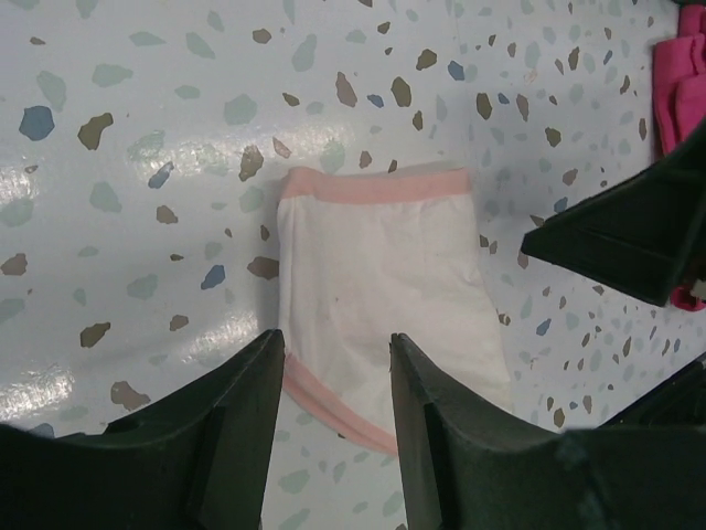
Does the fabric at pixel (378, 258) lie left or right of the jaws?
right
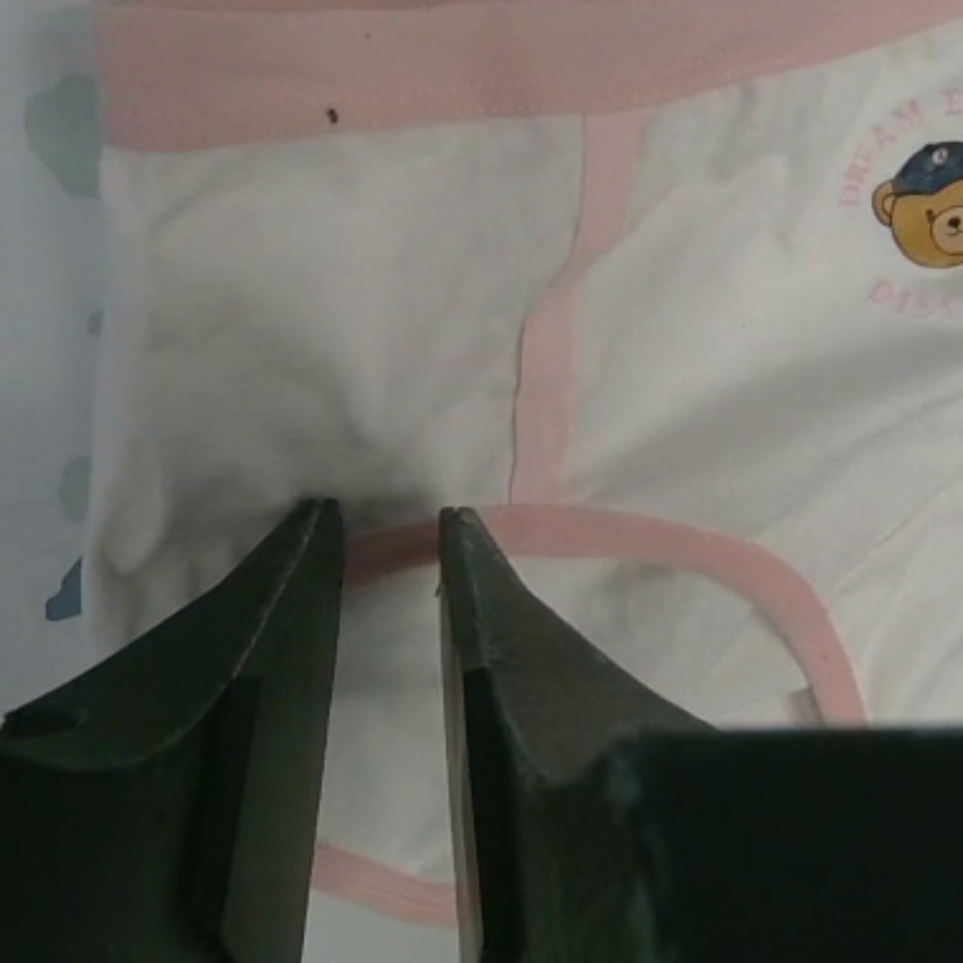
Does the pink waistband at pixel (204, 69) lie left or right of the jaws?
left
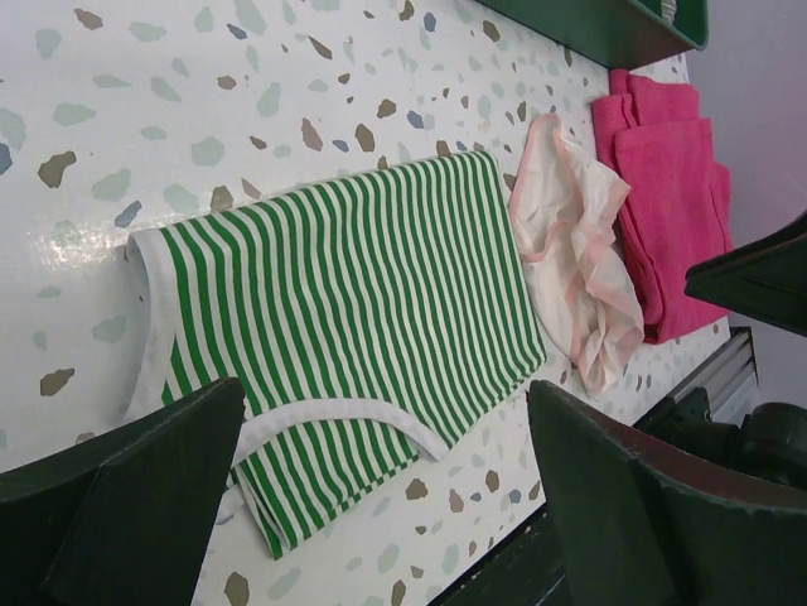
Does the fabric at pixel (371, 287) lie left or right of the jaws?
left
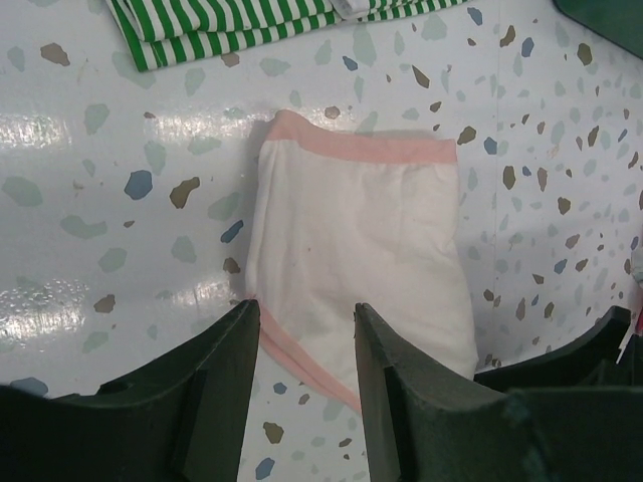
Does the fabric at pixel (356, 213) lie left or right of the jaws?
right
